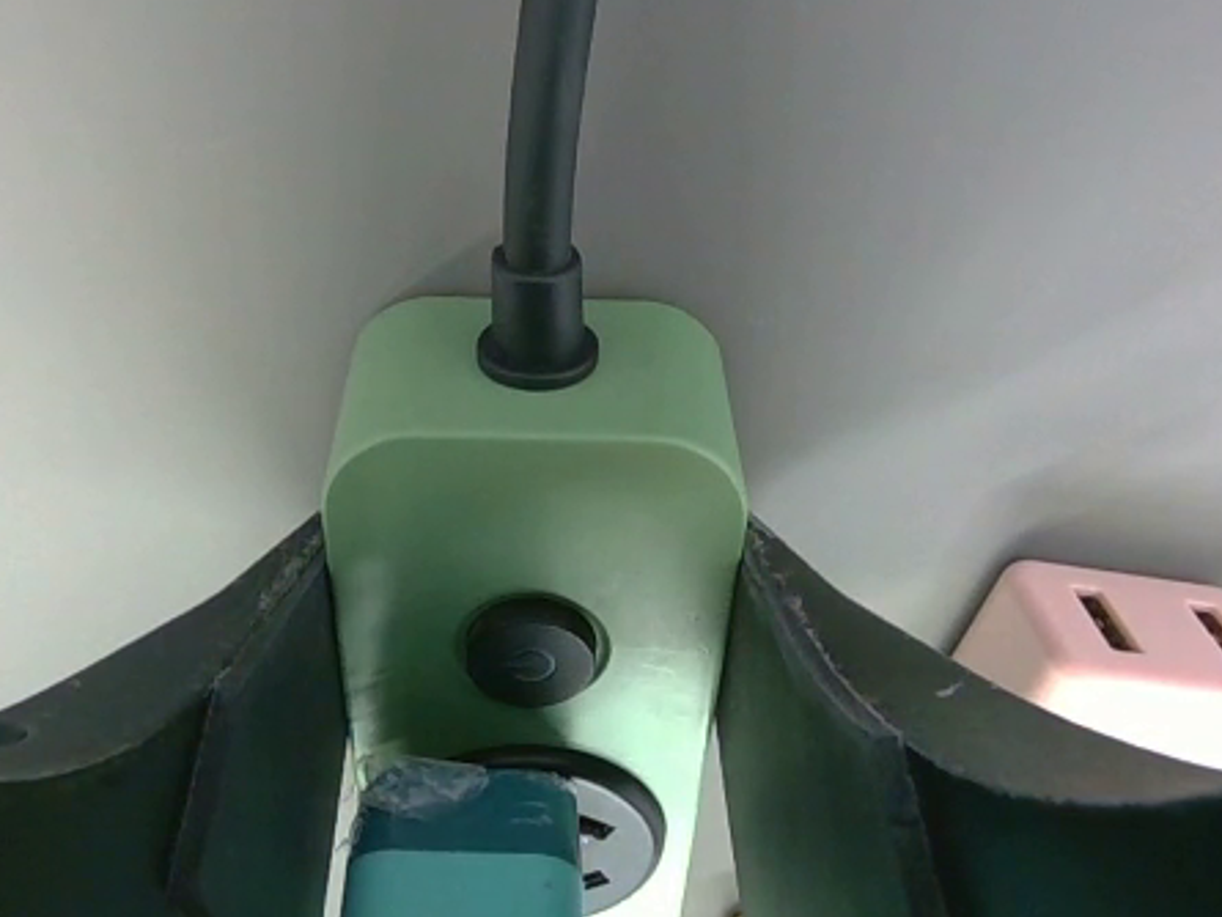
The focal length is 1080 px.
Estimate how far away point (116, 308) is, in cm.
13.1
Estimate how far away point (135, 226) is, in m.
0.125
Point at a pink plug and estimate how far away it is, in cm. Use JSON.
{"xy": [1165, 668], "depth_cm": 13.8}
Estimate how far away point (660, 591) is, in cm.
11.9
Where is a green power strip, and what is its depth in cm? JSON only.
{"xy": [594, 492], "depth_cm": 11.2}
